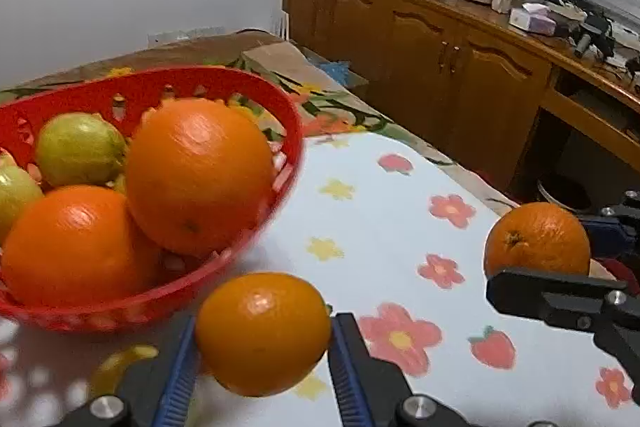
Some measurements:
**Give me the depth of the green fruit @ 81,148. Reply in plain English.**
The range from the camera to the green fruit @ 81,148 is 26.8cm.

**Determine whether the small orange @ 264,328 is narrower than 5cm. (yes/no)**
yes

**How far off is the smooth orange @ 198,173 from whoever took this picture? Reply in plain English.**
The distance between the lens and the smooth orange @ 198,173 is 19.0cm.

**how far between the green fruit @ 81,148 and the smooth orange @ 198,173
Reply in plain English.**
The straight-line distance between the green fruit @ 81,148 and the smooth orange @ 198,173 is 12.5cm.

